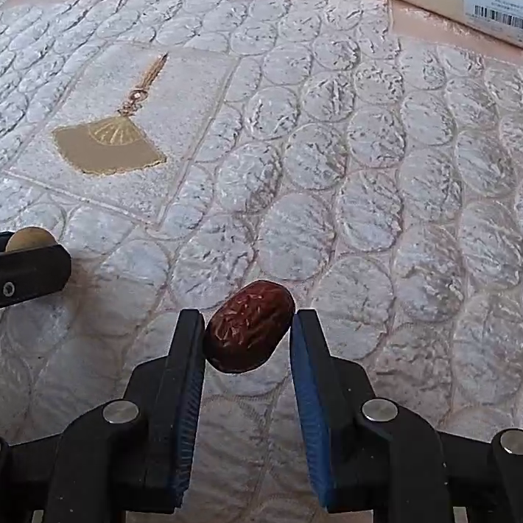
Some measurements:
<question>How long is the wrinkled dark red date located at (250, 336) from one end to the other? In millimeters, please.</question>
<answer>About 28 millimeters.</answer>
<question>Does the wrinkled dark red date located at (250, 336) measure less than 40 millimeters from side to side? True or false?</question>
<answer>true</answer>
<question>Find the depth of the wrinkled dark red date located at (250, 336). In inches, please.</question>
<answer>I'd estimate 4.5 inches.</answer>
